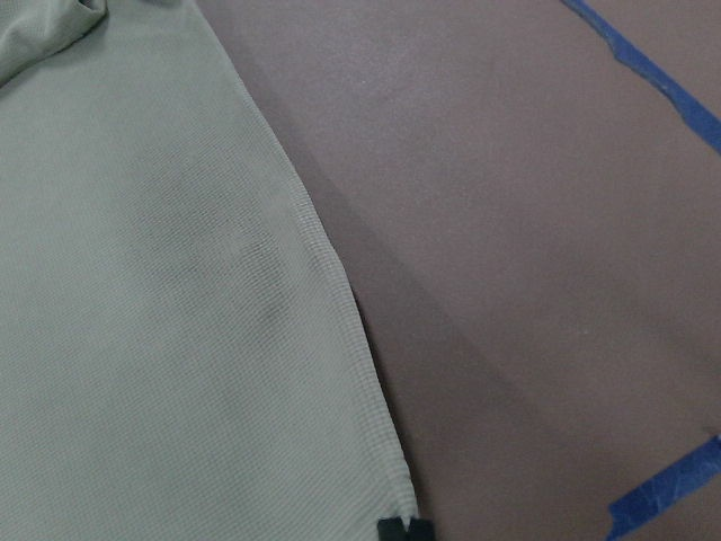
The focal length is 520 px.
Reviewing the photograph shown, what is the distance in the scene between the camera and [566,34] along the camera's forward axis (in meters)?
0.231

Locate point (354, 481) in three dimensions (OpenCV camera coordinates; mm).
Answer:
(-3, 78, 190)

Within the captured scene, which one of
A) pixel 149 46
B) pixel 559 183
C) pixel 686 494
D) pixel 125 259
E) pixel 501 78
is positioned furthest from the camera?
pixel 149 46

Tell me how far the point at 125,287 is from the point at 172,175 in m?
0.061

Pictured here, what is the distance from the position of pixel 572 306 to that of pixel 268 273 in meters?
0.128

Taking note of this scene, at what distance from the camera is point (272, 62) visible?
0.889 feet

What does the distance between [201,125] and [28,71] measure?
140 mm

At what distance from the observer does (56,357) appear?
247mm

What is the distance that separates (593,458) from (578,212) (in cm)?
9.2

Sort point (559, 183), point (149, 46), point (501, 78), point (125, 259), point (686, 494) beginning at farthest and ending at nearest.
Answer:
point (149, 46), point (125, 259), point (501, 78), point (559, 183), point (686, 494)

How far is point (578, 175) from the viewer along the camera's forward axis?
21.1 centimetres

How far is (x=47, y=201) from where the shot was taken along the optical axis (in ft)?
0.924

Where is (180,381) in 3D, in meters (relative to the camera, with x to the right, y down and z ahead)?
(-0.079, 0.049, 0.227)

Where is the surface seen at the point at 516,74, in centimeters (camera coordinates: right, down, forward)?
(6.9, -8.6, 23.2)

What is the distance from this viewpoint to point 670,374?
0.597ft

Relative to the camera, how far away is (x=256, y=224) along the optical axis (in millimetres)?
243

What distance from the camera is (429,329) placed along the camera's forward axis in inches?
8.21

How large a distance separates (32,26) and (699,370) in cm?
38.2

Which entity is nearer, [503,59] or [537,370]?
[537,370]

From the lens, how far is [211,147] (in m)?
0.263

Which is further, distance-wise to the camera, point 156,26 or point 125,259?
point 156,26

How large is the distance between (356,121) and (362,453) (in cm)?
14.9

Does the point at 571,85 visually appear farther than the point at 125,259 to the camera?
No
